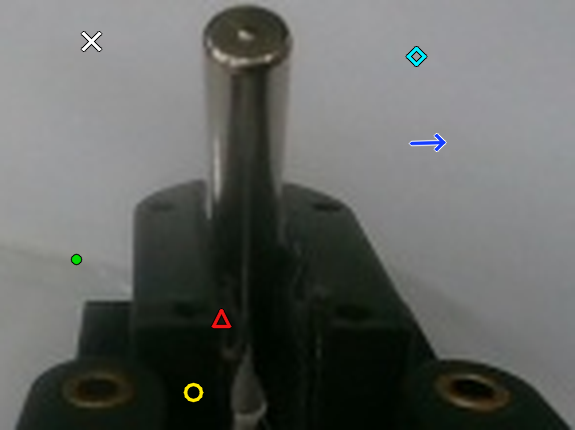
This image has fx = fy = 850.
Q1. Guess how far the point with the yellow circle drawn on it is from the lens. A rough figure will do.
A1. 8 cm

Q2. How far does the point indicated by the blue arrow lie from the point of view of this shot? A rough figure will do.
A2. 15 cm

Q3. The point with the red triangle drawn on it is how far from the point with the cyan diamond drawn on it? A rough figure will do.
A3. 9 cm

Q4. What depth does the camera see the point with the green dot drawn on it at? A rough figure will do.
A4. 13 cm

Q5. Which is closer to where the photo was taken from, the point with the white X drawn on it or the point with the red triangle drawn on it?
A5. the point with the red triangle drawn on it

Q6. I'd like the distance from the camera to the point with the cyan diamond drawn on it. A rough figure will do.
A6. 16 cm

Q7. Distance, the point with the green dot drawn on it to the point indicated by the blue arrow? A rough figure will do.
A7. 6 cm

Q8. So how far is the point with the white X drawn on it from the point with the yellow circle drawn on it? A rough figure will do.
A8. 10 cm

